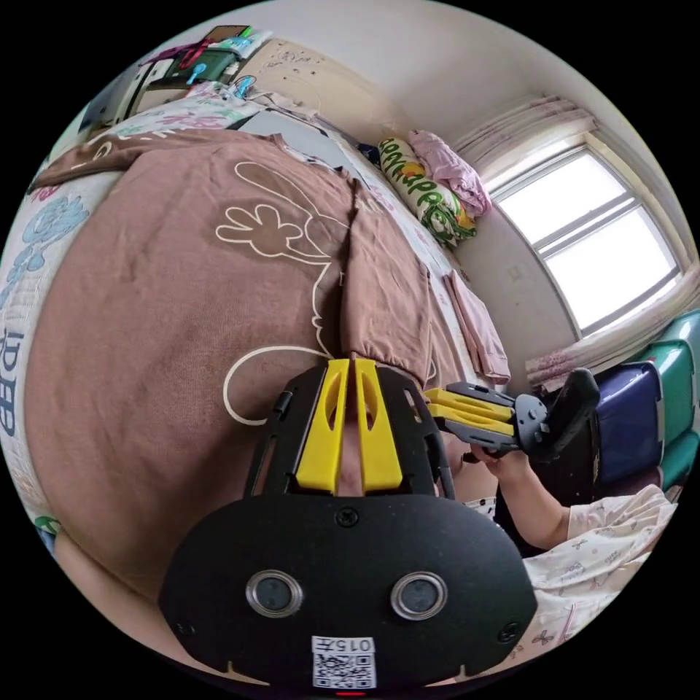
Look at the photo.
Input: Depth reading at the point at (379, 357)? Measure in centimetres. Number only.
Output: 19.3
Input: Depth reading at the point at (192, 211)? Measure in centimetres. Number only.
Output: 12.5
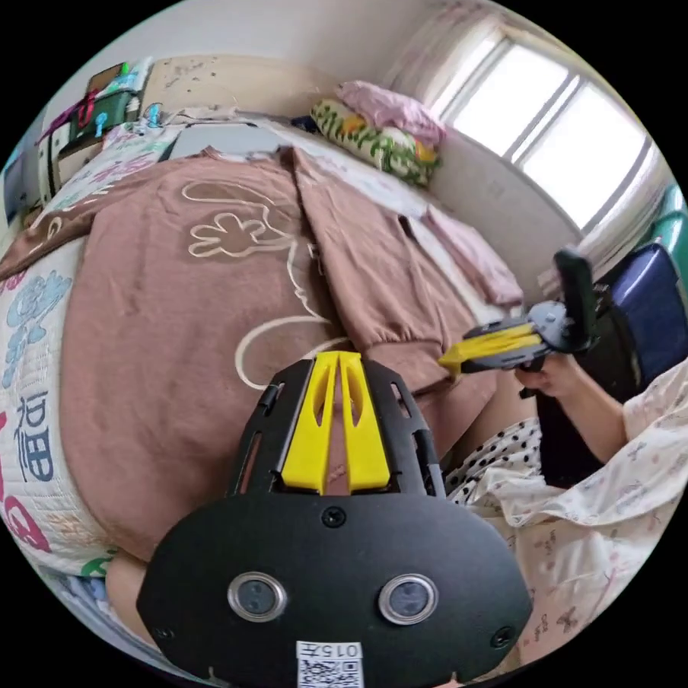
Input: Depth reading at the point at (243, 312)? Measure in centimetres. Number only.
Output: 16.7
Input: Depth reading at the point at (345, 189)? Measure in centimetres. Number only.
Output: 39.0
